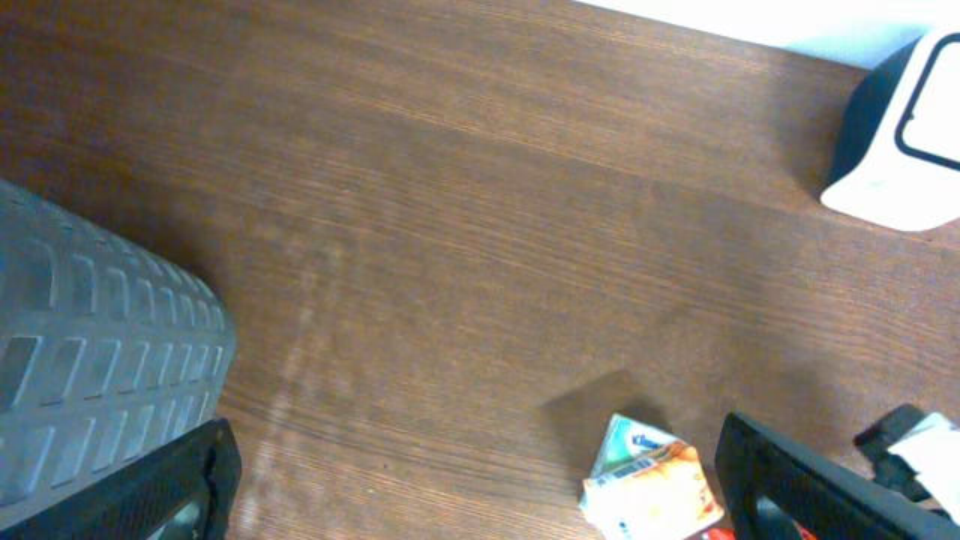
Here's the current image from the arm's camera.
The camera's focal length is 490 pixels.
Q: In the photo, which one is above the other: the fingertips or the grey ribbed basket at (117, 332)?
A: The grey ribbed basket at (117, 332)
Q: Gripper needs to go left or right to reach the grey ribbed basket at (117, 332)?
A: Left
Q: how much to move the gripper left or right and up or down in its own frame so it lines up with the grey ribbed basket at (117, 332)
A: 16.8 cm to the left, then 5.1 cm down
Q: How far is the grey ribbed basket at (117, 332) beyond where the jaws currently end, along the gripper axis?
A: 11.6 cm
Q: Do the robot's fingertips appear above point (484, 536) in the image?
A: Yes
